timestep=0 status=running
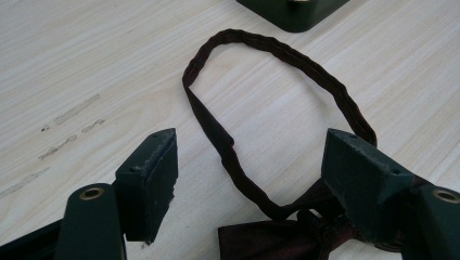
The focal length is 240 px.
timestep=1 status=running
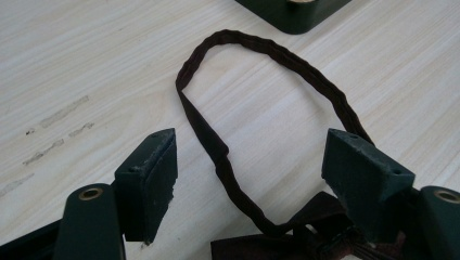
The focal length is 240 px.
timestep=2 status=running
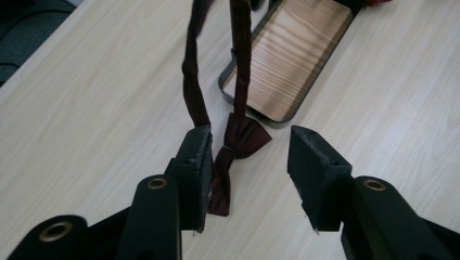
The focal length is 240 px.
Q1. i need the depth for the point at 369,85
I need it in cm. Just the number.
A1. 29

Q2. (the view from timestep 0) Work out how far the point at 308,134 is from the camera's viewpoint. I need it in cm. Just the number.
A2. 16

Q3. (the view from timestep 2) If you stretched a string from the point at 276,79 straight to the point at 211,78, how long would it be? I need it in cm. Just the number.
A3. 9

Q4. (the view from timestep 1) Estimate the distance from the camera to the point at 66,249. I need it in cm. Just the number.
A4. 5

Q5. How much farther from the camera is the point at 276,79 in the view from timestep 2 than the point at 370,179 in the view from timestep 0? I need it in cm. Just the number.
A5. 22

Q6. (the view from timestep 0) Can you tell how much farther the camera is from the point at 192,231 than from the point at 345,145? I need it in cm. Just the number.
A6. 5

